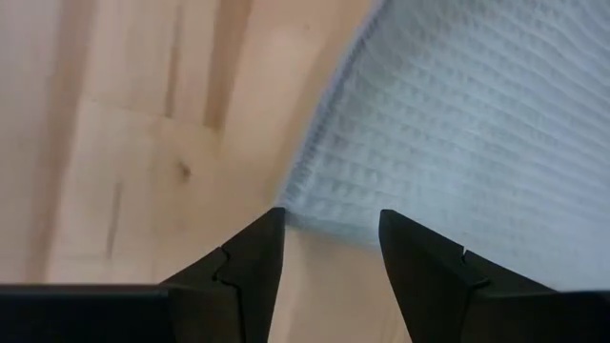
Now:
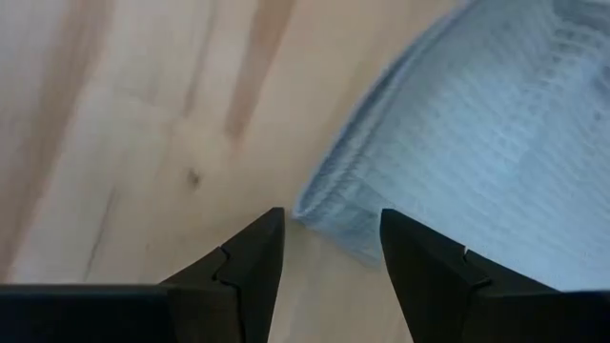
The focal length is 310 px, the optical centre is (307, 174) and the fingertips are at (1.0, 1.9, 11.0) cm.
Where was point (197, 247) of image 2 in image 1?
[199, 238]
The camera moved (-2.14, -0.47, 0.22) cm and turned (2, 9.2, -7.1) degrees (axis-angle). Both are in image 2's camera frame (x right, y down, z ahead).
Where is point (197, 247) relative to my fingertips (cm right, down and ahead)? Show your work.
Match in image 1: (199, 238)
Lens distortion: small
With the camera's turn undone = (199, 238) rotated by (-2, -9.2, 7.1) degrees = (130, 236)
Shift in x = 130 - 197 = -67 px
Pixels from centre = 130 - 307 = -177 px
Depth = (focal length * move right - pixels from centre * move ahead) / shift = (310 * (-2.14) - (-177) * 0.22) / (-67) = (-663.4 - (-38.94)) / (-67) = -624.46 / (-67) = 9.3 cm
Right of the camera = (x - centre x) * depth / focal length = (197 - 307) * 9.3 / 310 = -3.3 cm
Down from the camera = (y - centre y) * depth / focal length = (247 - 174) * 9.3 / 310 = 2.2 cm
Offset = (right, down, depth) - fingertips = (-3.3, 2.2, 9.3) - (1.0, 1.9, 11.0) = (-4.3, 0.3, -1.7) cm
Would the fingertips close on that exact spot? maybe
